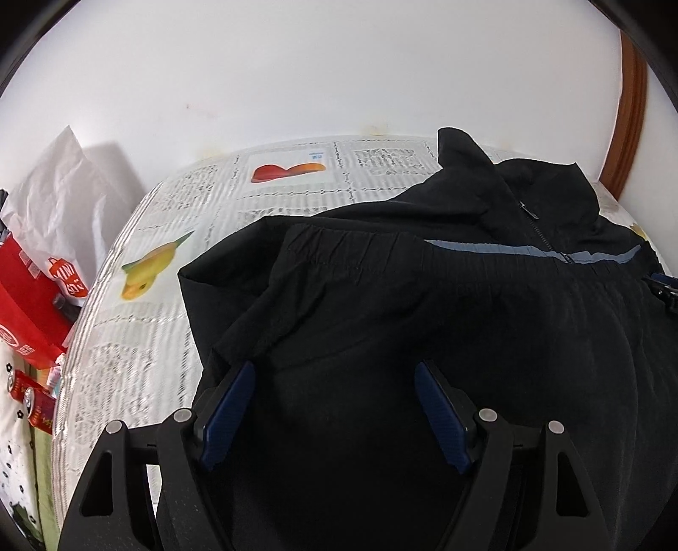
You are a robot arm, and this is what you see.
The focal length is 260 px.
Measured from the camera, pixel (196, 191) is 234 millimeters away.
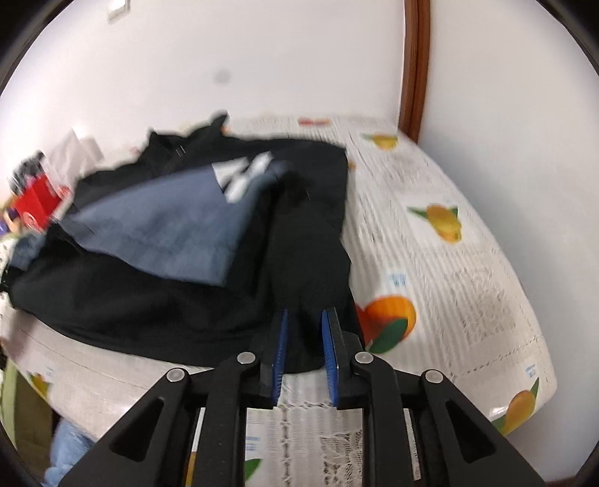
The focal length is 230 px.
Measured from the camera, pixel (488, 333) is 142 millimeters away.
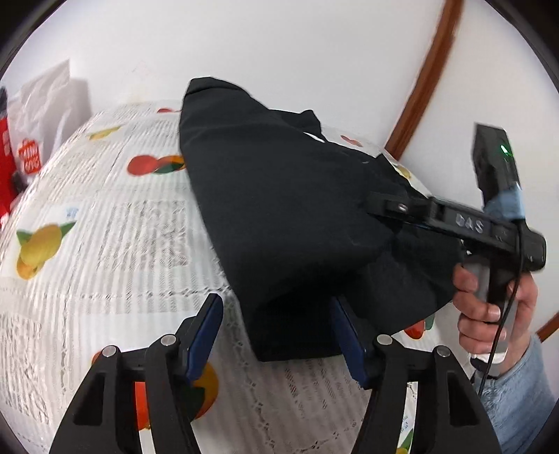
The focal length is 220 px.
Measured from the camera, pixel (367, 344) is 70 millimeters away.
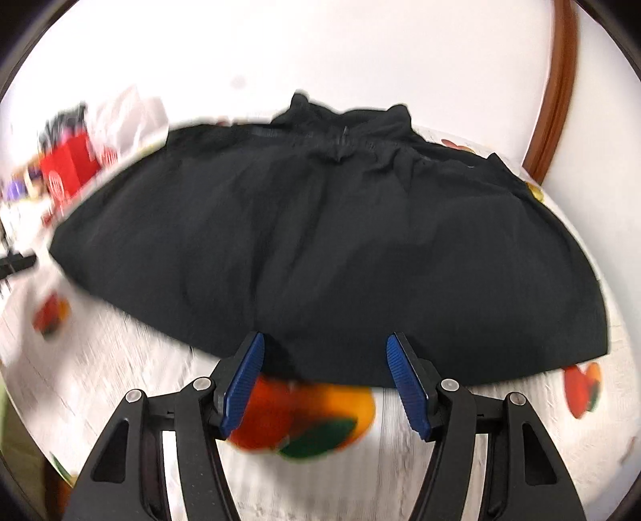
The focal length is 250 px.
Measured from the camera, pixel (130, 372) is 107 millimeters away.
